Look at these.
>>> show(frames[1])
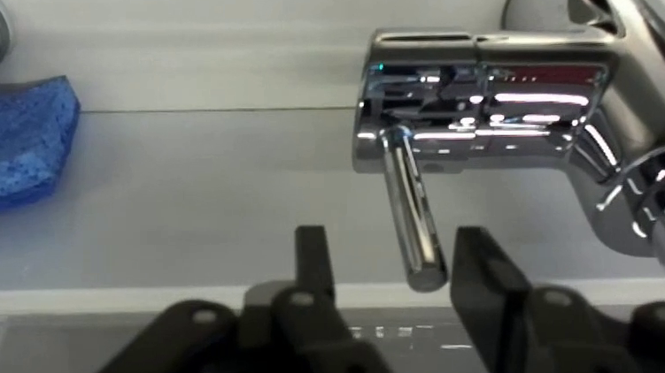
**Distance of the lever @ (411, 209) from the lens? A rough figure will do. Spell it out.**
One hundred eighty-four millimetres.

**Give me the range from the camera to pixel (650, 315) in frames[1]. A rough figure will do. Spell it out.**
One hundred twenty-four millimetres.

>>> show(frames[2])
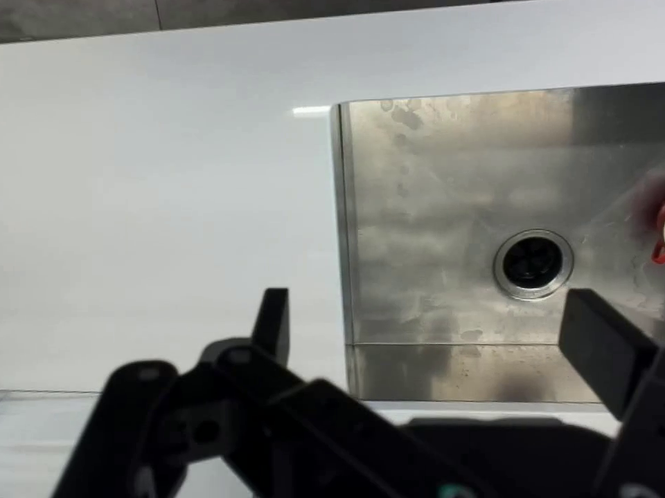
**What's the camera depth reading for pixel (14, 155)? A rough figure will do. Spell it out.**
Six hundred twenty-four millimetres.

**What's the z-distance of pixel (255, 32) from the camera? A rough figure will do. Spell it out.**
Five hundred thirty-seven millimetres.

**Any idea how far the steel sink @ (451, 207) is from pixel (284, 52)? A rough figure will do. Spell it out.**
Three hundred forty-nine millimetres.

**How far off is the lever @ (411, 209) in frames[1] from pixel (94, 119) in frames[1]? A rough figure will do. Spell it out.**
One hundred sixty-nine millimetres.

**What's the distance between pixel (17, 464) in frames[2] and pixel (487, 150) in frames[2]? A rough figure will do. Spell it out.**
Seven hundred ninety-seven millimetres.

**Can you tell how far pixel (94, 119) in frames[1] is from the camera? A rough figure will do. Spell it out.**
Two hundred eighty-six millimetres.

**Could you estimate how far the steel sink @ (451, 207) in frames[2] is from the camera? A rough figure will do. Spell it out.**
Seven hundred sixty-one millimetres.

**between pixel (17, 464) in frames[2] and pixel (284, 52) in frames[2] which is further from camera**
Pixel (17, 464) in frames[2].

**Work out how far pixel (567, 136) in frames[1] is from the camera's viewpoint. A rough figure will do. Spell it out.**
Two hundred fourteen millimetres.

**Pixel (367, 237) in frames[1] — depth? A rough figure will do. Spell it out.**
Two hundred fifty millimetres.

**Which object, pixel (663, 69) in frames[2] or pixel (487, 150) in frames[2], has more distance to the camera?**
Pixel (487, 150) in frames[2].

